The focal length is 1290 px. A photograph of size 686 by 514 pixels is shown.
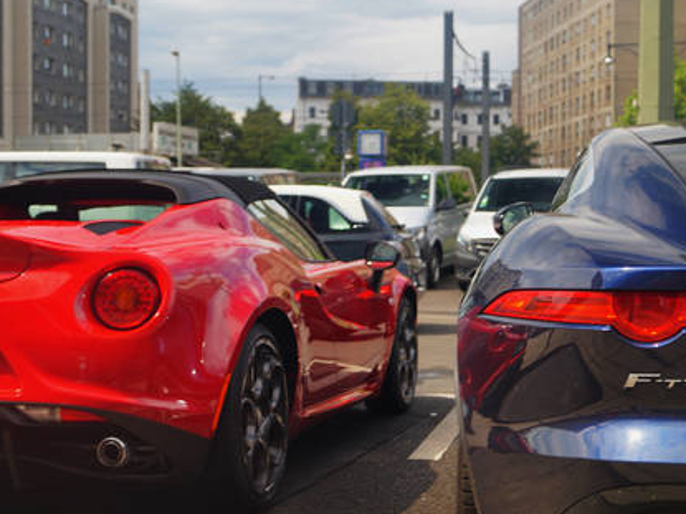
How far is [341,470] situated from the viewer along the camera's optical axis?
551 cm

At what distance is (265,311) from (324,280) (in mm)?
954

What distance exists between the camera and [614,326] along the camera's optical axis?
2.88 m

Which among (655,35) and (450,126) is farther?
(450,126)

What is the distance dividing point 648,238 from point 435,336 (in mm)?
9408

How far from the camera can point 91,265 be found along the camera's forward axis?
13.5ft

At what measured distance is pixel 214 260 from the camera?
4416 mm

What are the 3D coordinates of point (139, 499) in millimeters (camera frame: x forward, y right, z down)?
(4900, -767, 918)

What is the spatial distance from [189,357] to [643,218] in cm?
160

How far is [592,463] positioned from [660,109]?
56.9ft

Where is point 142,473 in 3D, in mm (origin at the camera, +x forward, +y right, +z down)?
(4155, -640, 693)

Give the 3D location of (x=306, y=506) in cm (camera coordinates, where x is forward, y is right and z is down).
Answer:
(478, -13, 92)

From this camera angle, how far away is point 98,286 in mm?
4098

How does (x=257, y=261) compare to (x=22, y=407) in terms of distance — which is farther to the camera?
(x=257, y=261)

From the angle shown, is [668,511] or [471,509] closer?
[668,511]

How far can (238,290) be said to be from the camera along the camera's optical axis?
4466mm

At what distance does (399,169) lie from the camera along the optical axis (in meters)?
21.8

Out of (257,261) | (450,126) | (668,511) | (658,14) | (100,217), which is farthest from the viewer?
(450,126)

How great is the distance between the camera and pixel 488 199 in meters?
19.1

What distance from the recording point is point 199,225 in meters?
4.74

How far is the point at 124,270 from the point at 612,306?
5.82 ft

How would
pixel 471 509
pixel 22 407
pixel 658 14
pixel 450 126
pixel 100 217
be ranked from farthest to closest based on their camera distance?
pixel 450 126, pixel 658 14, pixel 100 217, pixel 22 407, pixel 471 509

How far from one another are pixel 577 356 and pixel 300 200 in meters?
11.0
